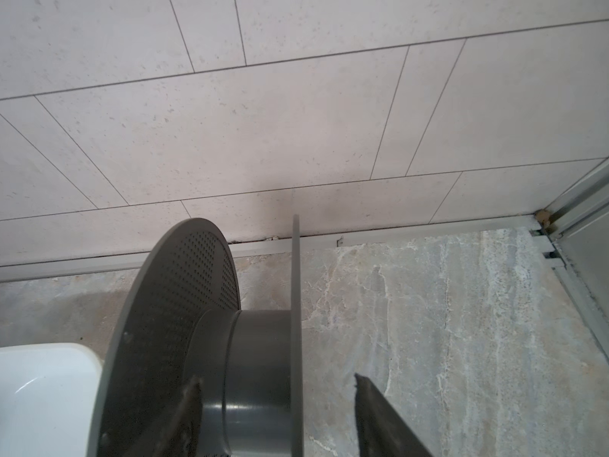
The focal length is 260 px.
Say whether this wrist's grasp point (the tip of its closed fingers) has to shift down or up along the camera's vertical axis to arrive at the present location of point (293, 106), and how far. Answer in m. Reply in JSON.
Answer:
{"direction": "up", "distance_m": 0.148}

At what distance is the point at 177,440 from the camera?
6.4 cm

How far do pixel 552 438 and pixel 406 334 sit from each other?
0.13m

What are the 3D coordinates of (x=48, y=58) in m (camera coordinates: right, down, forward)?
(-0.170, -0.106, 0.159)

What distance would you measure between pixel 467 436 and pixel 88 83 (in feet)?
1.34

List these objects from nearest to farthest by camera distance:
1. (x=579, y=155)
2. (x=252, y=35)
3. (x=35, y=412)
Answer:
1. (x=252, y=35)
2. (x=35, y=412)
3. (x=579, y=155)

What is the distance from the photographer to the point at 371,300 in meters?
0.29

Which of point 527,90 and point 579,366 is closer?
point 527,90

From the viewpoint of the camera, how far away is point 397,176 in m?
0.29

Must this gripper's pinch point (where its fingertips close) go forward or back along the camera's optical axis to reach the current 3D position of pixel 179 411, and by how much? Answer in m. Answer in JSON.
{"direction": "back", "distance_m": 0.021}

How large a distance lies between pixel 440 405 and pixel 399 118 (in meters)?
0.25

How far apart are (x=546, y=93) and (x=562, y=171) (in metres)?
0.13

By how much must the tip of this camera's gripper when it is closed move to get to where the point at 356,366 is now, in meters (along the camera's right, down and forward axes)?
(0.063, 0.075, 0.169)

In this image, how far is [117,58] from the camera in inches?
6.54

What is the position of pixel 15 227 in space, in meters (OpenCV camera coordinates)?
(-0.351, -0.002, 0.275)

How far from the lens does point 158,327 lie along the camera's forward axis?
0.10 meters

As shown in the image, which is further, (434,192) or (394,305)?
(434,192)

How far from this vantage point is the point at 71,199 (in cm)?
25.6

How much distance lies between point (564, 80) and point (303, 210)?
237 millimetres

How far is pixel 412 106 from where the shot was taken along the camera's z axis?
228 millimetres

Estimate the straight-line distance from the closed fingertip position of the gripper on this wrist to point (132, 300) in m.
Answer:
0.06

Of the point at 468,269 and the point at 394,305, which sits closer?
the point at 394,305

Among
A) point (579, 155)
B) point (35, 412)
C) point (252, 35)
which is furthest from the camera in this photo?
point (579, 155)

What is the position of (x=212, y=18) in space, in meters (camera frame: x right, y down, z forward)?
(-0.057, -0.120, 0.160)

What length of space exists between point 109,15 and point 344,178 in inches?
8.67

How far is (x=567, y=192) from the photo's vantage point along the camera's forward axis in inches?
13.56

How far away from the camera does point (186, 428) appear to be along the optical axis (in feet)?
0.23
